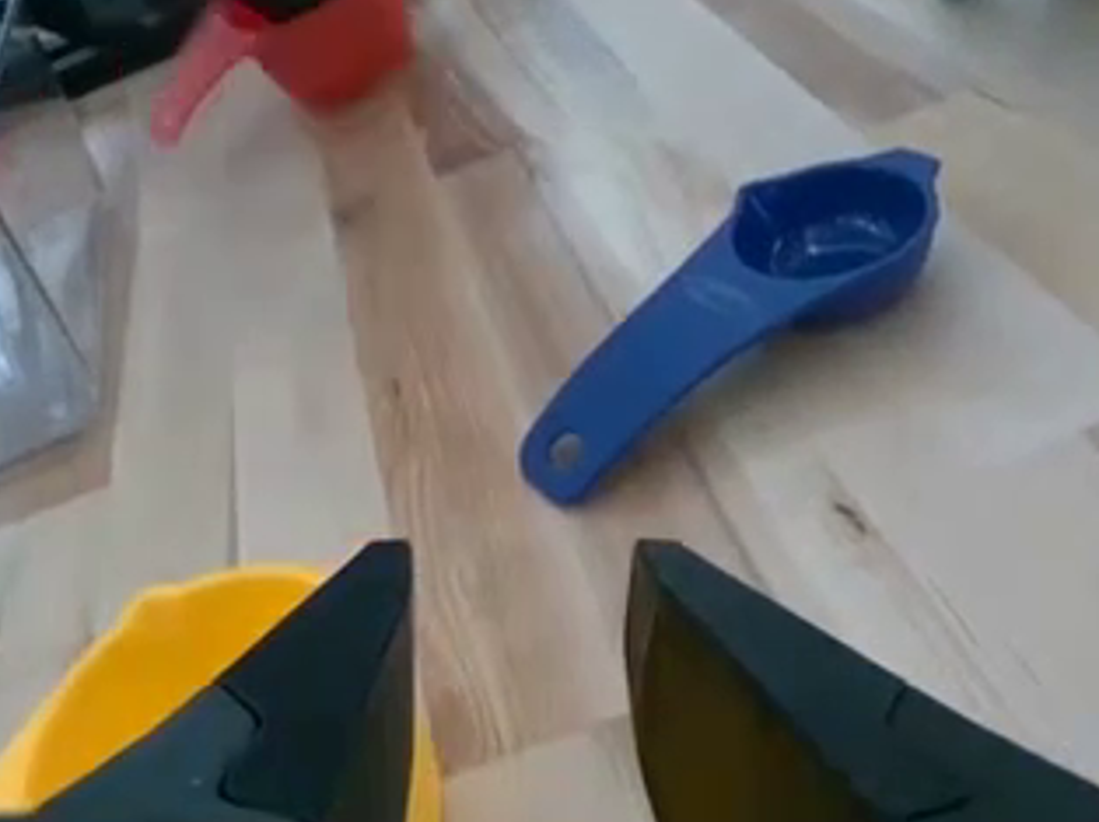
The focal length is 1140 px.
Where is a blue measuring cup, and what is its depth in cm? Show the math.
Pixel: (810, 257)
Endpoints: (533, 424), (935, 170)
Apparent size = sqrt((935 - 533)^2 + (424 - 170)^2) = 476 px
Real size ≈ 12.5 cm
Depth = focal length * real size / apparent size = 1140 * 12.5 / 476 = 29.9 cm
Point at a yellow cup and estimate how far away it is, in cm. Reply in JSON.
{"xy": [187, 624], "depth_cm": 24.0}
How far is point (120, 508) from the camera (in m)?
0.351
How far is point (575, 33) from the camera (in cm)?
50.3
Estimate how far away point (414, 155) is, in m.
0.465
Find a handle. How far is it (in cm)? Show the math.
Pixel: (719, 306)
Endpoints: (521, 472), (757, 274)
Apparent size = sqrt((757 - 521)^2 + (472 - 274)^2) = 308 px
Real size ≈ 7.9 cm
Depth = focal length * real size / apparent size = 1140 * 7.9 / 308 = 29.2 cm
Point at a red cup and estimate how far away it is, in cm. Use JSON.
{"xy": [327, 54], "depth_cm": 51.6}
